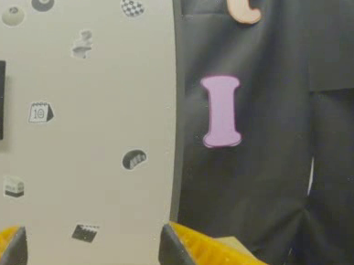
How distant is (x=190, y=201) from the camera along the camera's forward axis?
1111 millimetres

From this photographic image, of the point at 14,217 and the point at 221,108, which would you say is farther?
the point at 221,108

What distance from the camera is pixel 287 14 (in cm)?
113.7

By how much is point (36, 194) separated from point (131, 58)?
315 millimetres

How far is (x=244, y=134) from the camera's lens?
3.701 ft

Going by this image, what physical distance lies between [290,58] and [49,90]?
1.00 metres

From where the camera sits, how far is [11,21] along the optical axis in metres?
0.42

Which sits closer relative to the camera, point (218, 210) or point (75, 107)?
point (75, 107)

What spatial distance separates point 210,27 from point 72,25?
0.75m

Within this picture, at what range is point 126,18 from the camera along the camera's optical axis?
49.4 centimetres

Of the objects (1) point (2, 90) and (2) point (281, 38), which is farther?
(2) point (281, 38)

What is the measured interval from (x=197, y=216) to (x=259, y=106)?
52.7 centimetres

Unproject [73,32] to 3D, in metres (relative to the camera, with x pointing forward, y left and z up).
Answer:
(0.464, 0.168, 0.198)

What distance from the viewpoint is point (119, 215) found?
1.659 feet

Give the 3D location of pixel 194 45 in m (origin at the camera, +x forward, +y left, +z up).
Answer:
(1.090, -0.079, 0.366)

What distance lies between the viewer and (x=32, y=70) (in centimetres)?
44.4

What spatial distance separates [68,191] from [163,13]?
40.4 centimetres

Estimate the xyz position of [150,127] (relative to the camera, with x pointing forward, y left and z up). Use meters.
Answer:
(0.517, 0.045, 0.010)

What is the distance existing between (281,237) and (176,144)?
3.024 feet

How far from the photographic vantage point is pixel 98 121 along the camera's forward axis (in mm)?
487

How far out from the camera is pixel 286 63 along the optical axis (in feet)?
3.74

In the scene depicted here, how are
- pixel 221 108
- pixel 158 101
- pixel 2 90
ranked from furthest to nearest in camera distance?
pixel 221 108 > pixel 158 101 > pixel 2 90

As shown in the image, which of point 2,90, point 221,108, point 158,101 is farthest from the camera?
point 221,108
